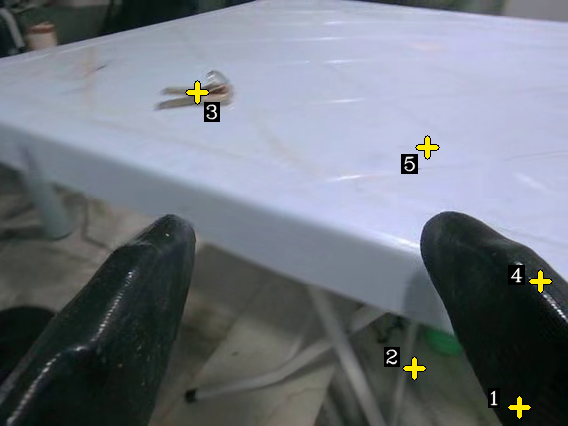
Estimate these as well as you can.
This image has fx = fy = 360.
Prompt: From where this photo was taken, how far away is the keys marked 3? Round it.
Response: 28cm.

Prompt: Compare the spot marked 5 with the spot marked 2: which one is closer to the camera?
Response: The spot marked 5.

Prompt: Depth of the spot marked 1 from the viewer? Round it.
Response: 7cm.

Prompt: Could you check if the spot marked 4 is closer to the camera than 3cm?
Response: No.

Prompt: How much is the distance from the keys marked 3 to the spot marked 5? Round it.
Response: 17cm.

